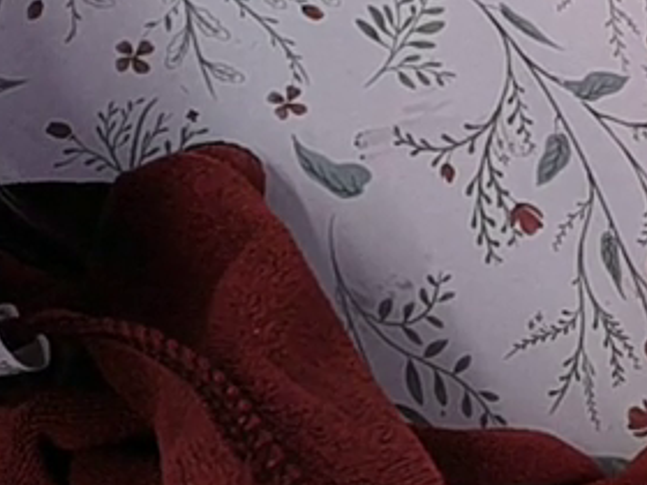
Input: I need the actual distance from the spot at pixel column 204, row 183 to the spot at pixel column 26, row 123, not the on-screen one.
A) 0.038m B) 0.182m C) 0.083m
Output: C)
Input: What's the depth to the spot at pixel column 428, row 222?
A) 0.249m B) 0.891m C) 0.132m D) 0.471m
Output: A)
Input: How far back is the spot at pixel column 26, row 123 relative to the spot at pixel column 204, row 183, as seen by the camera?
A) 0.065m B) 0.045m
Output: B)
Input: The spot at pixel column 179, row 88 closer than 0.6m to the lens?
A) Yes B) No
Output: A)
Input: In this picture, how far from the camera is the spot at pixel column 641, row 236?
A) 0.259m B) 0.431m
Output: A)
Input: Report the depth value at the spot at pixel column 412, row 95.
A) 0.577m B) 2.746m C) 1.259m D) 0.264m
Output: D)
